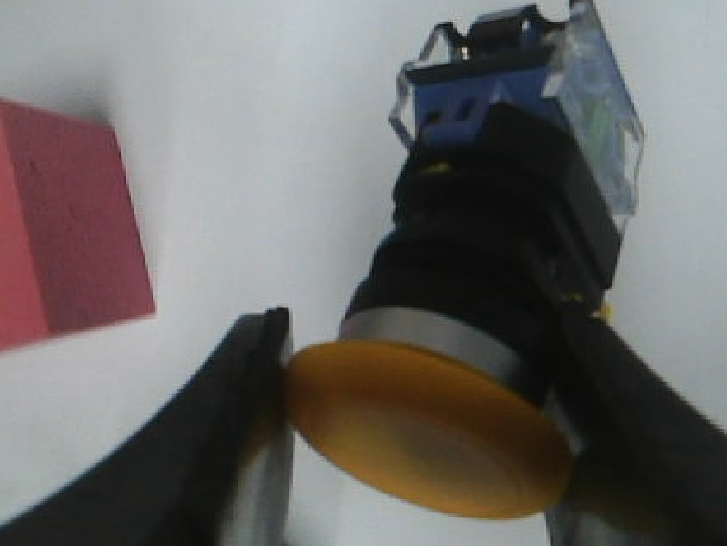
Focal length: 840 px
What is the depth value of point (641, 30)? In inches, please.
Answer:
Point (641, 30) sits about 9.2 inches away.
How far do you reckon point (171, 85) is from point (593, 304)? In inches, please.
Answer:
I'd say 6.9 inches.
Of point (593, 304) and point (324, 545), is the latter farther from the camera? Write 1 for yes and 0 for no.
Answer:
1
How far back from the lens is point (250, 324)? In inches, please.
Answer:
Roughly 4.6 inches from the viewpoint.
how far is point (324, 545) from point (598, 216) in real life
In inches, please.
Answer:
Estimated: 6.5 inches.
